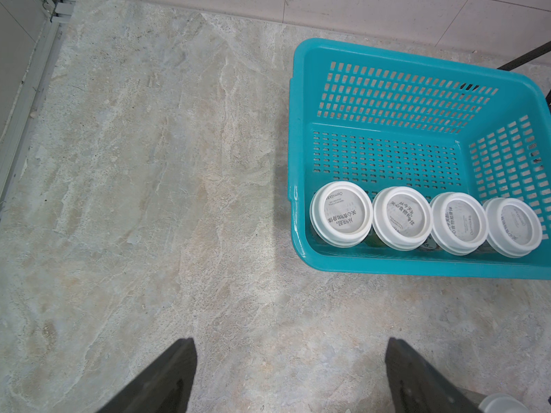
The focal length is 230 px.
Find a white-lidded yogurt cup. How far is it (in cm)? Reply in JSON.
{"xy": [341, 208], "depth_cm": 26.5}
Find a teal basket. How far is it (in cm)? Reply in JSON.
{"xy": [429, 124], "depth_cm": 37.6}
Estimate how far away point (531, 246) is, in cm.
27.4
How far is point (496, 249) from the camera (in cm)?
28.4
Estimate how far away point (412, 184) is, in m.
0.367
